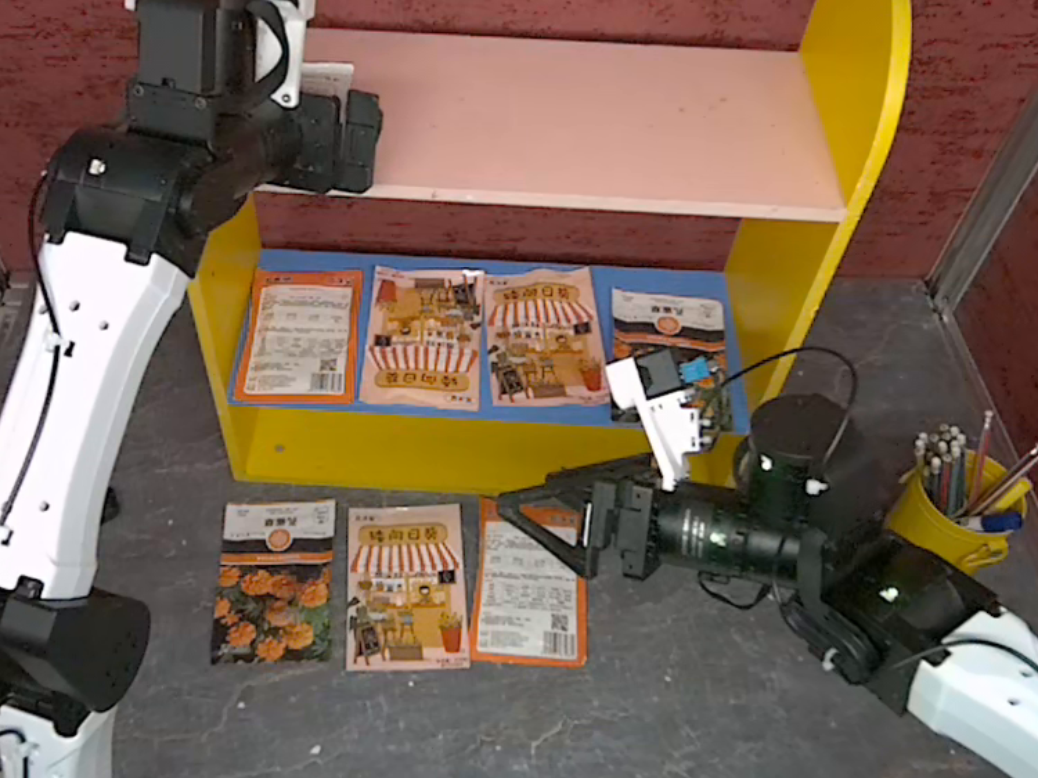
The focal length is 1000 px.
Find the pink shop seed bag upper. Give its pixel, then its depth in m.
(404, 562), 0.984 m
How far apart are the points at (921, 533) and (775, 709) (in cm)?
20.8
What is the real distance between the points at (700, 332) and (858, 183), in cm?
30.9
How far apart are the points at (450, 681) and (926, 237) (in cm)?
80.5
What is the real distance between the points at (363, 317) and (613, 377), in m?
0.389
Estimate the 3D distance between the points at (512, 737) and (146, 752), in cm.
32.1
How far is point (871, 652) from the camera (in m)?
0.549
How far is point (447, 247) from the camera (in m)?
1.236
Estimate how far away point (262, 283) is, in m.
1.030
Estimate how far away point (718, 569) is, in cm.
63.3
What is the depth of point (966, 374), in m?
1.226
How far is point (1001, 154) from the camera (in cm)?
111.8
